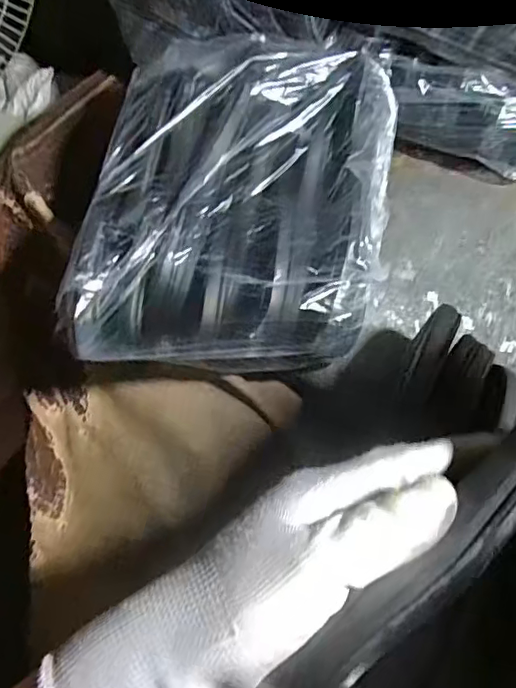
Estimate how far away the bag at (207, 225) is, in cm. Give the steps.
Edge pixels: (82, 223), (387, 221)
True size: about 25.2 cm
Apparent size = sqrt((387 - 82)^2 + (223 - 221)^2) = 305 px
Focal length: about 570 px
Depth = focal length * true size / apparent size = 570 * 25.2 / 305 = 47.1 cm
